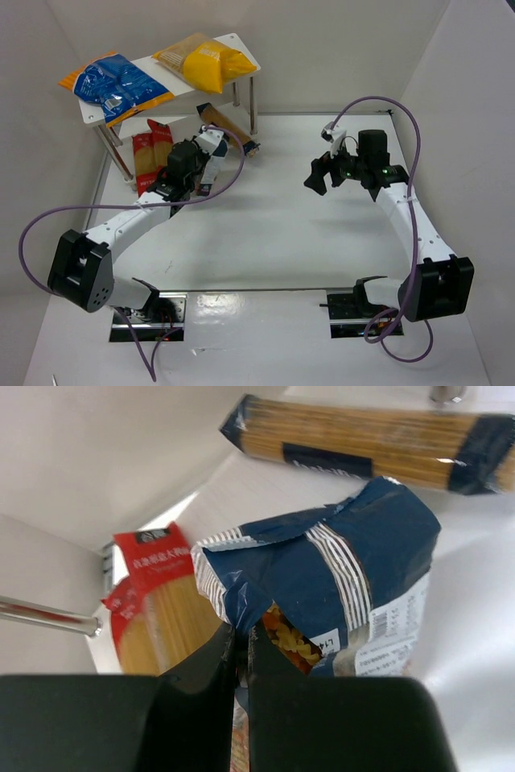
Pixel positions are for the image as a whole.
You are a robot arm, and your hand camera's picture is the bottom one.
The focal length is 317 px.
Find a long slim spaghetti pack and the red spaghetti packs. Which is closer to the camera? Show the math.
Long slim spaghetti pack: pixel (362, 453), depth ≈ 27.7 cm
Red spaghetti packs: pixel (157, 595), depth ≈ 32.2 cm
Comparison: 27.7 < 32.2
Closer to the camera: long slim spaghetti pack
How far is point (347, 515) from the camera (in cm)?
14.1
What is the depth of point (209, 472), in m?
0.54
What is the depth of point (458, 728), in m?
0.26
